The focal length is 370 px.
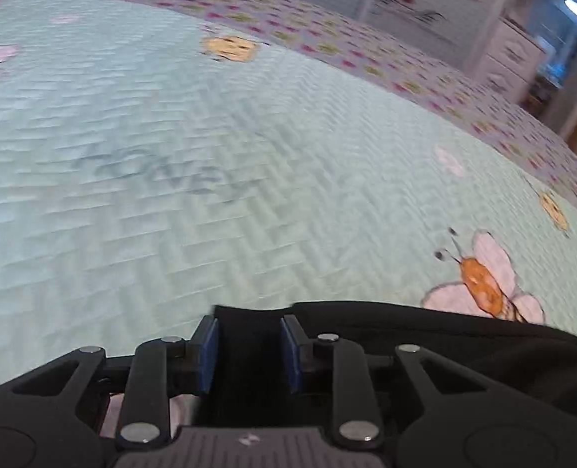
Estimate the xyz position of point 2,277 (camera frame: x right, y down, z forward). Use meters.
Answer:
(-0.148, 0.023, 0.151)

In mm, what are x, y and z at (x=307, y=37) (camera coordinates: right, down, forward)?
(46, -393, 672)

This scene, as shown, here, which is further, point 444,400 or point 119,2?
point 119,2

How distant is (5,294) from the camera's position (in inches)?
5.76

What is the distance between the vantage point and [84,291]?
168 millimetres

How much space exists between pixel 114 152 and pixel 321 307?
0.595 ft

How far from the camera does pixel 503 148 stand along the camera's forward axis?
0.654 m

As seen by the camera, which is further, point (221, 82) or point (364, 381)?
point (221, 82)

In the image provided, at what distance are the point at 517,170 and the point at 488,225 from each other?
291 millimetres

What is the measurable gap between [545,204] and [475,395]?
0.610 m

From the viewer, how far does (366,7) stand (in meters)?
1.696

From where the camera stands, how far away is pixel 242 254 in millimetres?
224

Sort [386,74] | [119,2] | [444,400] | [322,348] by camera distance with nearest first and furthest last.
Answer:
[444,400] < [322,348] < [119,2] < [386,74]

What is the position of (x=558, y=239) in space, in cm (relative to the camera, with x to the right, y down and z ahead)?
(40.5, 0.8, 44.6)

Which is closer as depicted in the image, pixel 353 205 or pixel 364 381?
pixel 364 381

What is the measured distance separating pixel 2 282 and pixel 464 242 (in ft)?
1.189

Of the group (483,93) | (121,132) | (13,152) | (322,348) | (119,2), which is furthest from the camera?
(483,93)

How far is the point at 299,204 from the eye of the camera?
0.905 ft

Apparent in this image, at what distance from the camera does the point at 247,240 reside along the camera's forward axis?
234mm

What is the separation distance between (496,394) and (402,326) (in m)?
0.135

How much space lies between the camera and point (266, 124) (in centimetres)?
34.3

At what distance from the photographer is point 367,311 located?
0.198m

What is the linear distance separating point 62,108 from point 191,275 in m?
0.198
